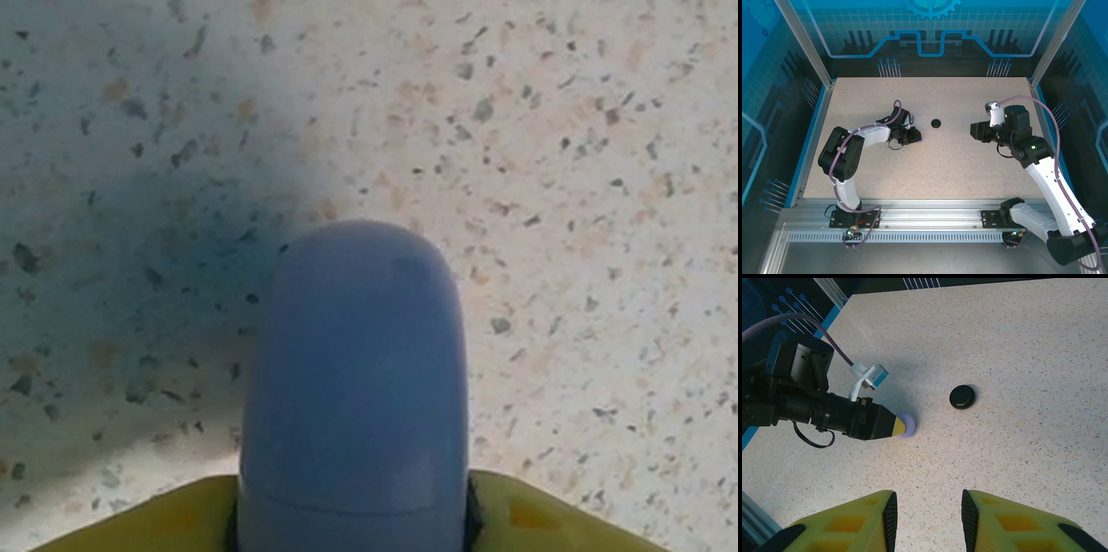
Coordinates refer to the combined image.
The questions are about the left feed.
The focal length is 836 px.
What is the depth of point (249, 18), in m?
0.104
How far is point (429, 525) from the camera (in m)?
0.066
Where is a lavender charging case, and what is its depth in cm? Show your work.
Position in the image: (354, 435)
Endpoints: (240, 467), (467, 474)
Size in pixels = sqrt((467 - 240)^2 + (474 - 467)^2) = 227 px
Actual size ≈ 1.9 cm
Depth = focal length * actual size / size in pixels = 836 * 1.9 / 227 = 7.0 cm
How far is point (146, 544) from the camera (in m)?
0.071
